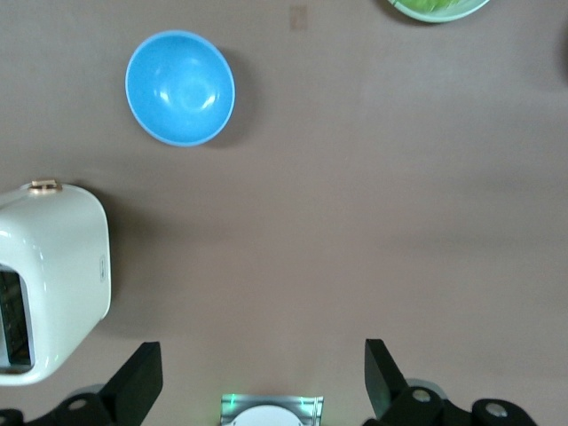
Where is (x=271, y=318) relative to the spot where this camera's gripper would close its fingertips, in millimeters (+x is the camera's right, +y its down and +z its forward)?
(-17, 115, 436)

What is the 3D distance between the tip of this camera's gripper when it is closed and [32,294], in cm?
36.3

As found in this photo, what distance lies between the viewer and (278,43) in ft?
1.527

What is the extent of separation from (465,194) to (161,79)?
19.02 inches

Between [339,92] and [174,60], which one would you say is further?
[339,92]

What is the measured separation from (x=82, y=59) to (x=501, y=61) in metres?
0.582

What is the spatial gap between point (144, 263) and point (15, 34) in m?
0.355

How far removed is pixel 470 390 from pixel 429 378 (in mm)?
91

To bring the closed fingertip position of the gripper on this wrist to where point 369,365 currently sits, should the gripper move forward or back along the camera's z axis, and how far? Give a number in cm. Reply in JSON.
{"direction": "back", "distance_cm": 2.4}

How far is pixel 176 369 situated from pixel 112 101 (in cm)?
46.9

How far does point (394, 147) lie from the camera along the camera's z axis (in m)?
0.515

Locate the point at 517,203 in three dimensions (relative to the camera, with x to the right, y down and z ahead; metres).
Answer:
(0.373, -0.021, 0.551)

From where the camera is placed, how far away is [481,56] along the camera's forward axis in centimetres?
48.0

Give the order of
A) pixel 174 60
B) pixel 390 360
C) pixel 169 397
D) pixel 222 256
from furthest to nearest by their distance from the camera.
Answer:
pixel 169 397
pixel 222 256
pixel 174 60
pixel 390 360

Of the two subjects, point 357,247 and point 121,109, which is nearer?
point 121,109

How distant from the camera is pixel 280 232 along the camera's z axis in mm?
551

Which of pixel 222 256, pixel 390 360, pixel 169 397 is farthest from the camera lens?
pixel 169 397

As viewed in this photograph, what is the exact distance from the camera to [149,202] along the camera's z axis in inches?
20.76

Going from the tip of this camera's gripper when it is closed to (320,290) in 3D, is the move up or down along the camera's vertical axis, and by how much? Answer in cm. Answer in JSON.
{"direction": "down", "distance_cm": 6.4}

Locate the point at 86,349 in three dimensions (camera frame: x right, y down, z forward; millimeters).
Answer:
(-357, 236, 607)

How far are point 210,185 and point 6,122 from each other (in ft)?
0.970

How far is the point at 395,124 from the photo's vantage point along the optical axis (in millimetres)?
505

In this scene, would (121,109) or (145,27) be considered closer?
(145,27)

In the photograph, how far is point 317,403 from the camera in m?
0.666

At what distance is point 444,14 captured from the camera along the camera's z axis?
17.52 inches

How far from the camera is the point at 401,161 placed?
52.2 cm

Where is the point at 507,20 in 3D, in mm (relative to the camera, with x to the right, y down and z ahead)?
(302, -268, 467)
